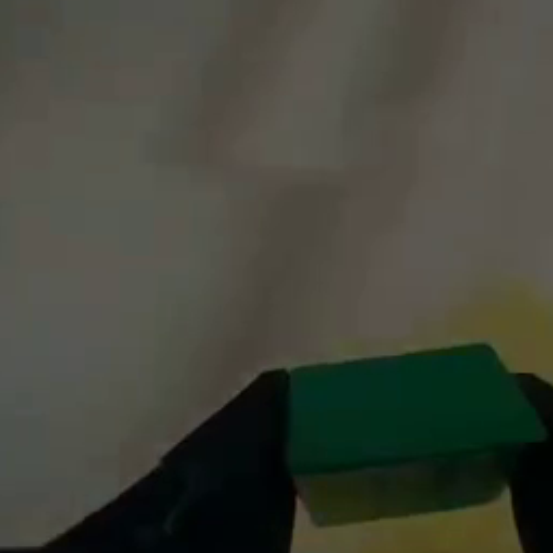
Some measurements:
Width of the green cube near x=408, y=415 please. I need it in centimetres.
About 2.2 centimetres, judging by the image.
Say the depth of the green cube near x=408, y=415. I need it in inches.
Somewhere near 3.5 inches.
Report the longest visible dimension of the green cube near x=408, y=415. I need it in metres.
I'd say 0.032 metres.
